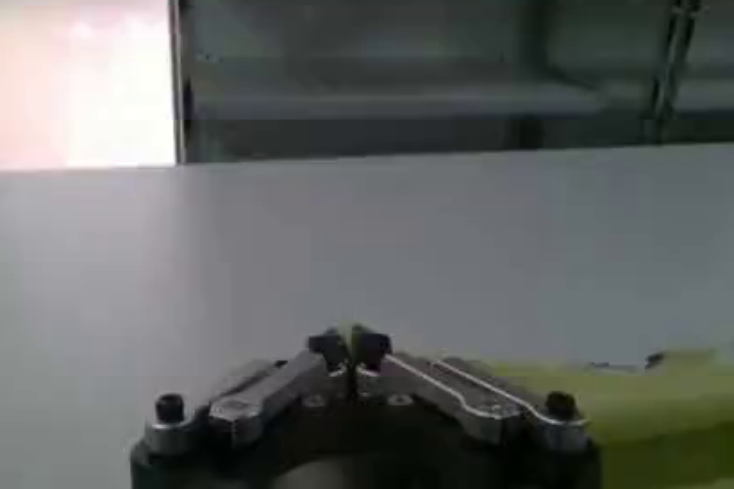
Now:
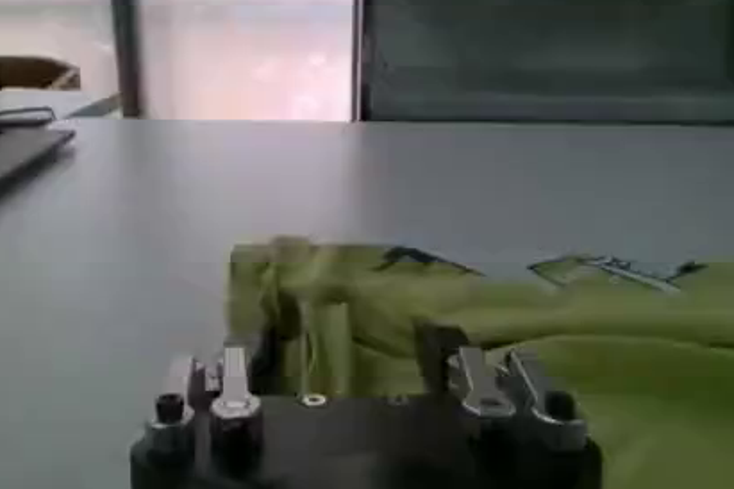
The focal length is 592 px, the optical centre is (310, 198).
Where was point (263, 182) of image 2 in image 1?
[68, 287]
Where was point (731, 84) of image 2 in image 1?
[525, 76]
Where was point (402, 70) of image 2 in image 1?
[224, 62]
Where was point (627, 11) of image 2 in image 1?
[436, 3]
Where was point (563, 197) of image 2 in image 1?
[408, 277]
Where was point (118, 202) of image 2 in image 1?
out of view
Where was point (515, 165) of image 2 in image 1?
[354, 226]
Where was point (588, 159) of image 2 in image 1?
[424, 211]
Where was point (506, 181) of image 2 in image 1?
[348, 255]
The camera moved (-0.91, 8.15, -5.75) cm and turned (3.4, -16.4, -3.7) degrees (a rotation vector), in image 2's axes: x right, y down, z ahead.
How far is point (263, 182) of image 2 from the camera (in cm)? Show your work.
In image 1: (68, 287)
Lens distortion: small
Without the rotation = (68, 287) rotated by (-3.4, 16.4, 3.7) degrees = (242, 306)
Parallax in y = 306 - 182 = 124 px
Pixels from centre = 306 - 198 = 108 px
Depth = (focal length × move down - pixels from centre × move ahead) / parallax = (592 × 8.15 - 108 × (-5.75)) / 124 = (4824.8 - (-621)) / 124 = 5445.8 / 124 = 43.9 cm
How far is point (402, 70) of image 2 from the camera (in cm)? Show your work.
In image 1: (224, 62)
Lens distortion: small
Without the rotation = (224, 62) rotated by (-3.4, 16.4, 3.7) degrees = (402, 99)
Parallax in y = 99 - 70 = 29 px
Pixels from centre = 99 - 198 = -99 px
Depth = (focal length × move down - pixels from centre × move ahead) / parallax = (592 × 8.15 - (-99) × (-5.75)) / 29 = (4824.8 - 569.25) / 29 = 4255.55 / 29 = 146.7 cm
